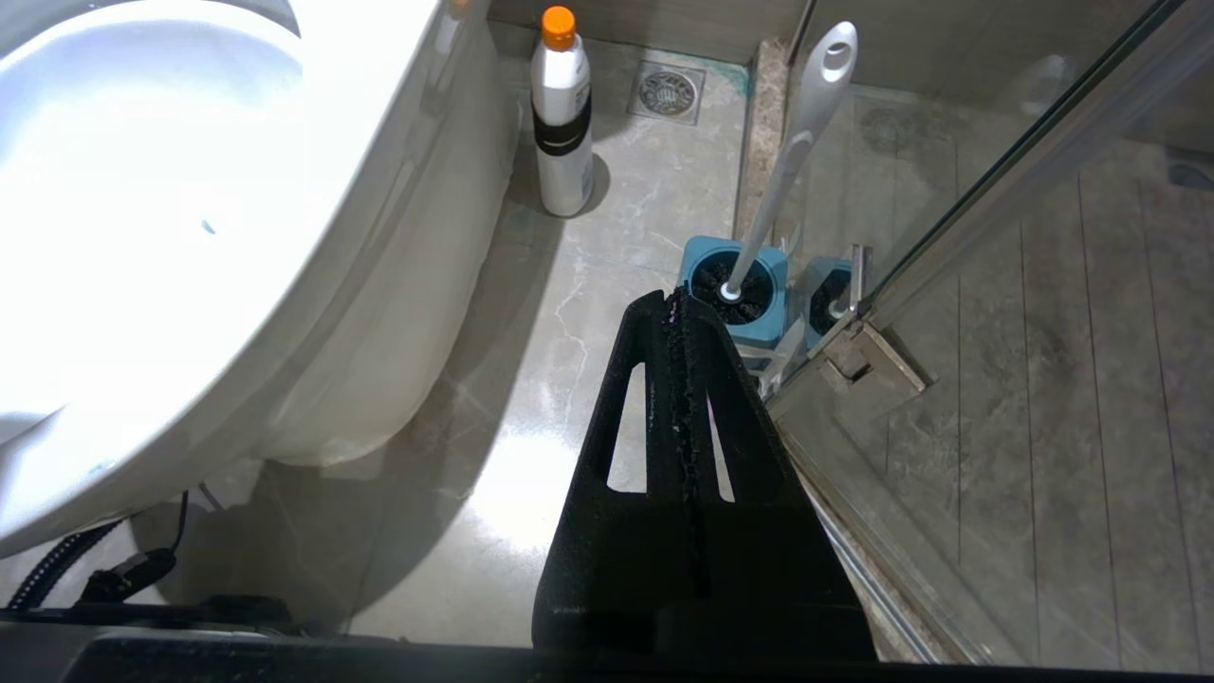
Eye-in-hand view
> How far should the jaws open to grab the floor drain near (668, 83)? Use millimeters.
99 millimeters
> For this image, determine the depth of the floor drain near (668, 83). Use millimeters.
918 millimeters
